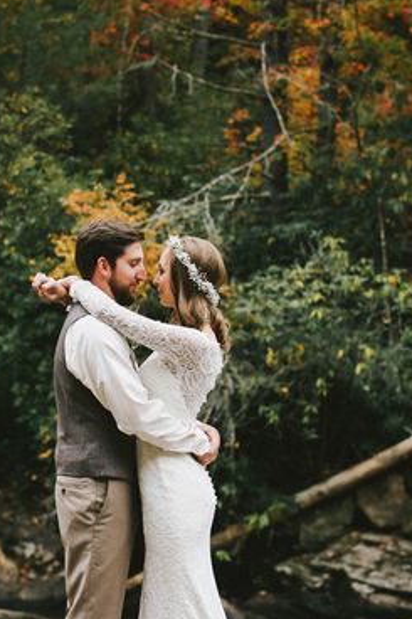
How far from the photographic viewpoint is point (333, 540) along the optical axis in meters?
13.3

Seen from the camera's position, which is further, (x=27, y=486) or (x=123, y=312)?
(x=27, y=486)

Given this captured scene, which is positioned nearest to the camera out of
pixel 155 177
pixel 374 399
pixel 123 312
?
pixel 123 312

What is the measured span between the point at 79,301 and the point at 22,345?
31.6 ft

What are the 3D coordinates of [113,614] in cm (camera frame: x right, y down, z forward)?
(-33, 108, 455)

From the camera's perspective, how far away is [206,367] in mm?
4686

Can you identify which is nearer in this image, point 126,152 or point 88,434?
point 88,434

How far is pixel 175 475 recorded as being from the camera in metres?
4.65

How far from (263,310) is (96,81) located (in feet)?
18.6

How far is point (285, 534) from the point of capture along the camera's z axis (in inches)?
535

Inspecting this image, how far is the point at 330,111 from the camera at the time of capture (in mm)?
15021

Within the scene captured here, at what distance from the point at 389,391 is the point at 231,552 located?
7.70 feet

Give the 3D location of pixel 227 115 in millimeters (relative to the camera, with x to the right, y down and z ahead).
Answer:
(307, -2713, 17697)

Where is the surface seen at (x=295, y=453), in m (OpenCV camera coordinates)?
(0.98, 1.59, 14.27)

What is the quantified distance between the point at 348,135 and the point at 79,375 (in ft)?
38.7

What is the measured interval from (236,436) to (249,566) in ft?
4.49

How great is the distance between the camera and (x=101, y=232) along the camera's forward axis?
4.61 m

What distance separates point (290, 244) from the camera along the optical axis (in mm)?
14318

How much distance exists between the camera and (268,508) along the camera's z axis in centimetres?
1310

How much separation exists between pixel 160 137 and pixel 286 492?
507cm

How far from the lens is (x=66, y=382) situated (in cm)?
461

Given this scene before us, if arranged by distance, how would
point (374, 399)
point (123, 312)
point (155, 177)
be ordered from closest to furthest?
point (123, 312), point (374, 399), point (155, 177)
